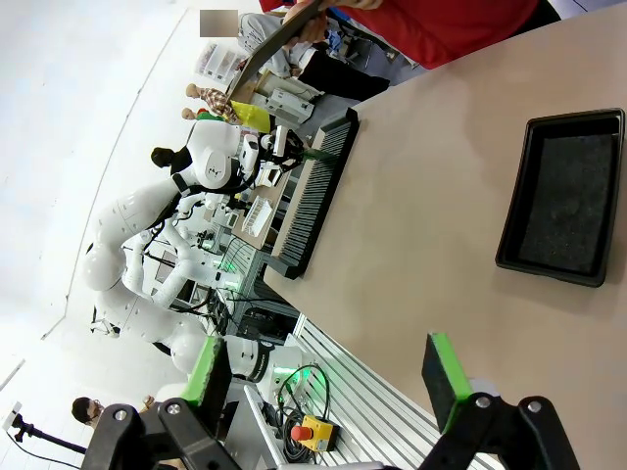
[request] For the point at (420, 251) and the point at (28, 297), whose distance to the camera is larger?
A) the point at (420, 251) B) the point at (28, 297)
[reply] B
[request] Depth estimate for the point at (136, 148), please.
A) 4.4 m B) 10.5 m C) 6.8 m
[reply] A
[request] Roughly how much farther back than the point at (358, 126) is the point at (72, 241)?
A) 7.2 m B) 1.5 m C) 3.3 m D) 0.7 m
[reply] C
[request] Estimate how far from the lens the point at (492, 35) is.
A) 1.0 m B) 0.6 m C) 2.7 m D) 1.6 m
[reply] B
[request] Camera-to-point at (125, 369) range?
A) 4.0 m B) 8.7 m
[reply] A
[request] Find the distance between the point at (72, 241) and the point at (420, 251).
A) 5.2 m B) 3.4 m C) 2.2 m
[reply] A
